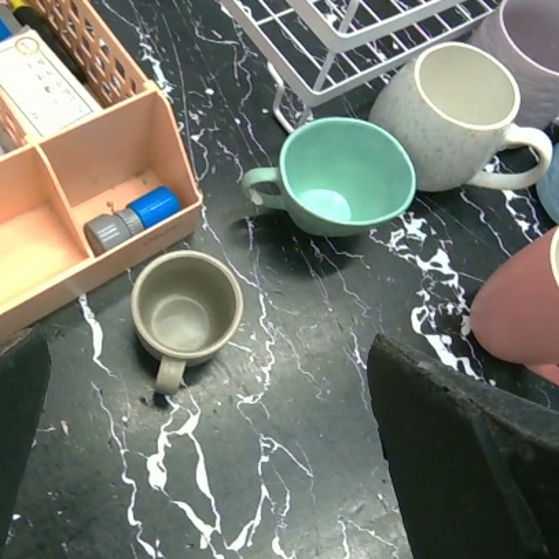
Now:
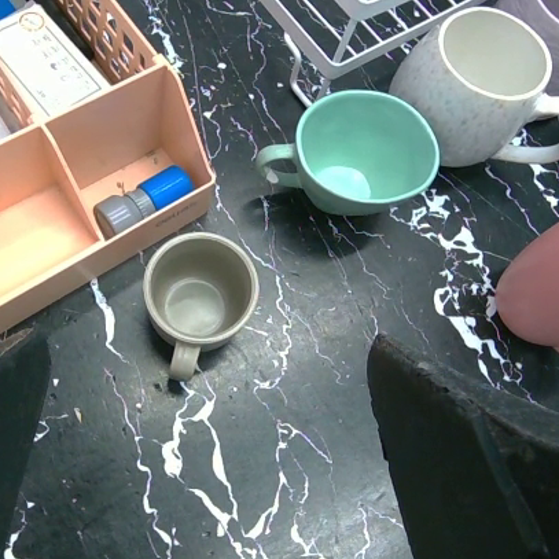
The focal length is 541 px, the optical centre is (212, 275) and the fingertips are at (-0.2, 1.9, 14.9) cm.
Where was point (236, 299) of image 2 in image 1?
[221, 315]
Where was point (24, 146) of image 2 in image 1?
[17, 165]
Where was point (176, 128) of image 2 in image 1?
[165, 150]
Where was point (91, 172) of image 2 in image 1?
[82, 191]
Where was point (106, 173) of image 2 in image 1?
[96, 193]
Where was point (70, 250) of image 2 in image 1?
[60, 266]
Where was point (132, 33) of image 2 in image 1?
[124, 59]
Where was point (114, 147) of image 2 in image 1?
[105, 168]
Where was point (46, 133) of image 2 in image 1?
[39, 153]
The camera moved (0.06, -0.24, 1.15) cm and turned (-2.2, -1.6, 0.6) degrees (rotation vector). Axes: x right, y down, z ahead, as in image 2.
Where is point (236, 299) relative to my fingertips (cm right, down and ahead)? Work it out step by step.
In image 1: (221, 315)
Lens distortion: small
Without the rotation = (221, 315) rotated by (2.2, 1.6, -0.6) degrees = (236, 294)
Parallax in y = 294 - 299 = -5 px, too small to triangulate
Depth ≈ 33.8 cm
Right of the camera = (x - centre x) × depth / focal length = (236 - 212) × 33.8 / 541 = 1.5 cm
Down from the camera = (y - centre y) × depth / focal length = (299 - 275) × 33.8 / 541 = 1.5 cm
Offset = (right, down, depth) - fingertips = (1.5, 1.5, 33.8) - (-0.2, 1.9, 14.9) = (1.7, -0.4, 18.9) cm
Would closing now pinch that exact spot? no
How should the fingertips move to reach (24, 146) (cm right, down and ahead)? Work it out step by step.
In image 1: (17, 165)
Lens distortion: small
Without the rotation = (17, 165) rotated by (2.2, 1.6, -0.6) degrees = (31, 146)
Parallax in x = 31 - 24 = 7 px, too small to triangulate
Depth ≈ 29.7 cm
Right of the camera = (x - centre x) × depth / focal length = (24 - 212) × 29.7 / 541 = -10.3 cm
Down from the camera = (y - centre y) × depth / focal length = (146 - 275) × 29.7 / 541 = -7.1 cm
Offset = (right, down, depth) - fingertips = (-10.3, -7.1, 29.7) - (-0.2, 1.9, 14.9) = (-10.1, -9.0, 14.8) cm
Would closing now pinch that exact spot? no
